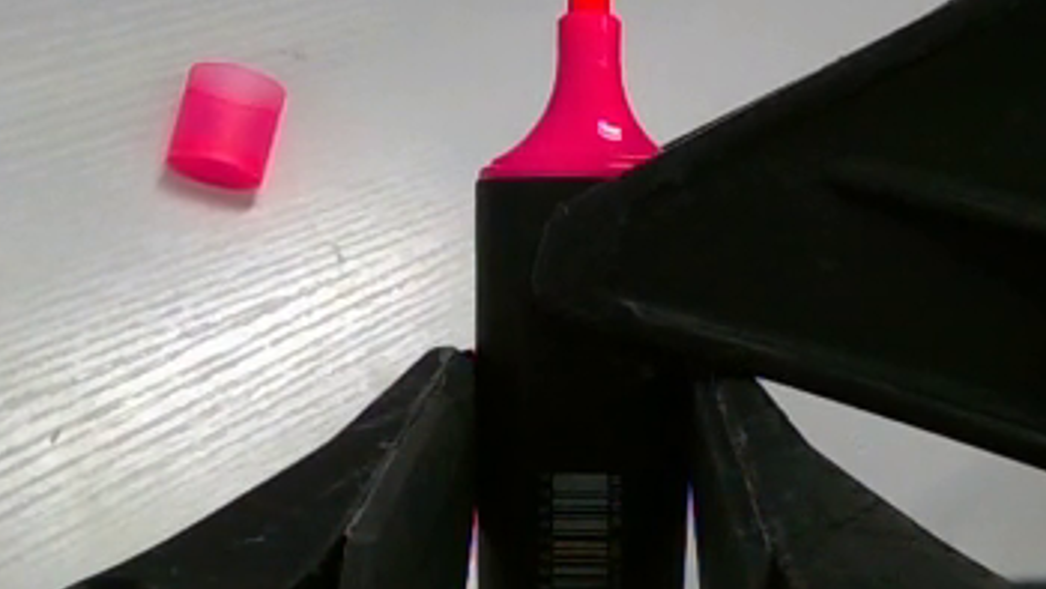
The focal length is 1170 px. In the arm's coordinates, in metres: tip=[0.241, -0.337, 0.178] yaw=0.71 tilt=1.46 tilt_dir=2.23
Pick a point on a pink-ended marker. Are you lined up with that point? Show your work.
Pink-ended marker: pixel (578, 423)
Where the gripper would land if lowered vertically: (584, 374)
Gap right in the image ≈ -0.004 m
Gap up in the image ≈ -0.011 m
Image right, in the arm's axes = (cos(yaw), sin(yaw)) = (cos(0.71), sin(0.71)) = (0.758, 0.652)
Image up, in the arm's axes = (-sin(yaw), cos(yaw)) = (-0.652, 0.758)
Move = gap right × image right + gap up × image up = -0.004 × (0.758, 0.652) + (-0.011) × (-0.652, 0.758) = (0.004, -0.011) m
Goal = tip + move = (0.241, -0.337) + (0.004, -0.011) = (0.245, -0.348) m
Distance to move = √(0.004² + (-0.011)²) = 0.012 m
Lined up (within 0.02 m)? 0.012 < 0.02, so yes
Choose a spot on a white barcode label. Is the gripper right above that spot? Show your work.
White barcode label: pixel (578, 500)
Where the gripper would land if lowered vertically: (584, 374)
Gap right in the image ≈ -0.003 m
Gap up in the image ≈ -0.019 m
Image right, in the arm's axes = (cos(yaw), sin(yaw)) = (cos(0.71), sin(0.71)) = (0.758, 0.652)
Image up, in the arm's axes = (-sin(yaw), cos(yaw)) = (-0.652, 0.758)
Move = gap right × image right + gap up × image up = -0.003 × (0.758, 0.652) + (-0.019) × (-0.652, 0.758) = (0.010, -0.016) m
Goal = tip + move = (0.241, -0.337) + (0.010, -0.016) = (0.251, -0.353) m
Distance to move = √(0.010² + (-0.016)²) = 0.019 m
Lined up (within 0.02 m)? 0.019 < 0.02, so yes
